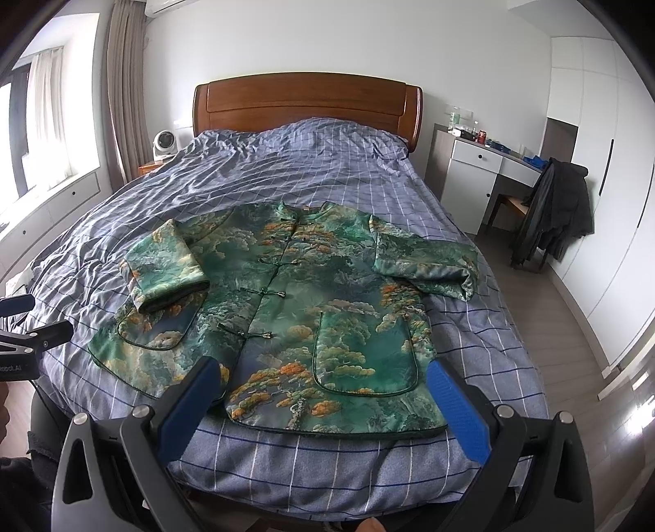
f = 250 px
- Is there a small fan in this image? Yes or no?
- Yes
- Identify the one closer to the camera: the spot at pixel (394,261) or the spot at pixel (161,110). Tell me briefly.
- The spot at pixel (394,261) is closest.
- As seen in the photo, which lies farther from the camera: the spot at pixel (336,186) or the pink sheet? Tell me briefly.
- I can't find the pink sheet in this picture.
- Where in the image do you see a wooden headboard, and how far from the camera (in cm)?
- (307,102), 149 centimeters
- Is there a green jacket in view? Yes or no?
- Yes
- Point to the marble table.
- I don't see any marble table in this image.
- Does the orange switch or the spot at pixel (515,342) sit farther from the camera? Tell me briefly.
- I can't see the orange switch here.
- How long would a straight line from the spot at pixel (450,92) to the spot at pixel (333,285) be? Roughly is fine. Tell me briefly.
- approx 209 centimeters
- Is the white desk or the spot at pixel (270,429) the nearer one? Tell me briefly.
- The spot at pixel (270,429) is closer.
